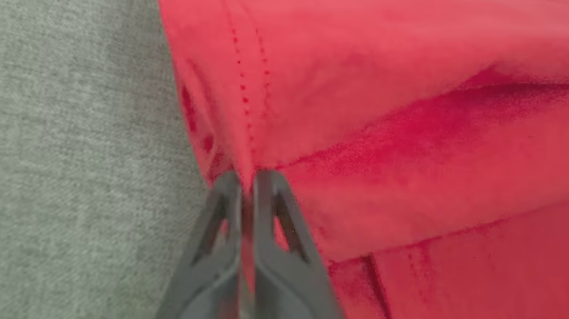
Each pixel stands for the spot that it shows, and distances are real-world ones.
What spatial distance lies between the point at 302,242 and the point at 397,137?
0.072 meters

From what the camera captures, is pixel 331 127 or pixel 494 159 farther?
pixel 494 159

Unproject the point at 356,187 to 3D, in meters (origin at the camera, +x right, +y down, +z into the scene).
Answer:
(0.018, 0.007, 0.133)

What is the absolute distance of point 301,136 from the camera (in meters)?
0.126

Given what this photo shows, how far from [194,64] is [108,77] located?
0.032 metres

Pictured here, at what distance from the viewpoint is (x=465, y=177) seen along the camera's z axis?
149 millimetres

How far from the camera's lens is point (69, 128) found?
12.2 cm

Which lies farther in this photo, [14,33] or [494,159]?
[494,159]

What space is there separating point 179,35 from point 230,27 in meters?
0.012

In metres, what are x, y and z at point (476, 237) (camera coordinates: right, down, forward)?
(0.058, 0.023, 0.158)

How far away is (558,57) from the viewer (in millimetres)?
168

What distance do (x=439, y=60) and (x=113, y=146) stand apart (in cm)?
8.9

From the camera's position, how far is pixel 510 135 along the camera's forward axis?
16.4 cm

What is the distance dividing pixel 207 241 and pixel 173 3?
0.061 meters

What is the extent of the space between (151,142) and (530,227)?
12.2 cm

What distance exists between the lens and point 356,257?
13.2 centimetres

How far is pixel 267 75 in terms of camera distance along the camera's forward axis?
117 mm

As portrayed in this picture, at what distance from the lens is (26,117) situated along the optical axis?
11.9 cm

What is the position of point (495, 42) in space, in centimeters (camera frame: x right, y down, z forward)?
(6.1, -3.4, 15.5)

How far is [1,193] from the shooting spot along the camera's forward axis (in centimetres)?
10.9

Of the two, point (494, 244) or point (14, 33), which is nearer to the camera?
point (14, 33)
